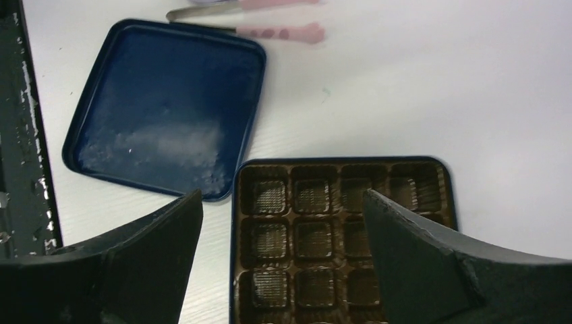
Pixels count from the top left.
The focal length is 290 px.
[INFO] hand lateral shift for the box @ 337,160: 4.6 cm right.
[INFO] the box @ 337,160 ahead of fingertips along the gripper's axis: 7.4 cm.
